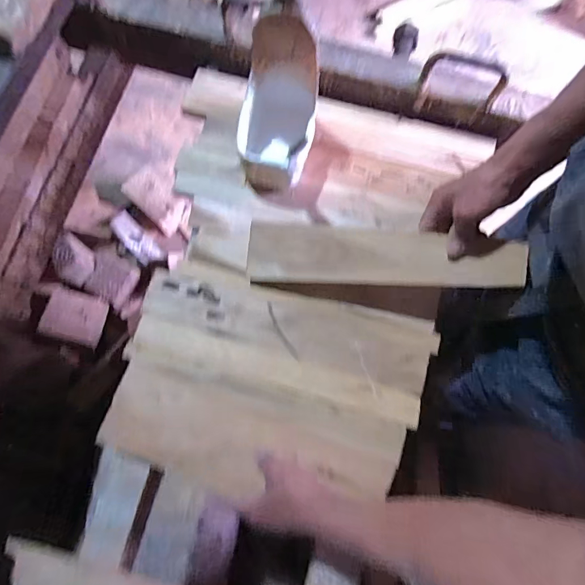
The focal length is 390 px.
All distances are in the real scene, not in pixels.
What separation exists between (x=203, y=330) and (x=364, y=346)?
0.23 meters

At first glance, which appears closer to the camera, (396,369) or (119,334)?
(396,369)

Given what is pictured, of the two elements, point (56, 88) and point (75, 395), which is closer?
point (56, 88)

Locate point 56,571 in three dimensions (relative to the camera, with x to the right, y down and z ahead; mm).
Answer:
(-295, 348, 484)

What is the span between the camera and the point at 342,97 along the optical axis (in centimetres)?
64.7

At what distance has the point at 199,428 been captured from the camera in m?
0.51

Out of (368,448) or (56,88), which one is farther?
(56,88)

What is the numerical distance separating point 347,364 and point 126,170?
4.547 ft

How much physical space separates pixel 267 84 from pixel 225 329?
1.180 ft

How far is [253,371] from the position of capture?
535mm

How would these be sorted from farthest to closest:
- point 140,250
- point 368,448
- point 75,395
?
point 140,250 → point 75,395 → point 368,448

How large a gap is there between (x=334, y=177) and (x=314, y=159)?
1.73 inches

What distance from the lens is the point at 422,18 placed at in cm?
158.4

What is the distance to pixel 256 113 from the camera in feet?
1.94

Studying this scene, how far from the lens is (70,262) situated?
1.14 meters

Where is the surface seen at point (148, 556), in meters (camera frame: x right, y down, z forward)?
(-0.312, 0.570, 0.839)

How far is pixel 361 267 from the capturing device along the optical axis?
0.51 meters

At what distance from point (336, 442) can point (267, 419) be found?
0.10m

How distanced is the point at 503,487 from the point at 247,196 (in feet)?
2.13

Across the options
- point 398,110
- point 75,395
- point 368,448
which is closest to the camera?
point 368,448

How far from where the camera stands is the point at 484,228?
1.532 ft

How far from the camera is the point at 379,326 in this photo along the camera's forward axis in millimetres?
552

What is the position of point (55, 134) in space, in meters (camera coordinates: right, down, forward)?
(-0.383, -0.256, 0.627)
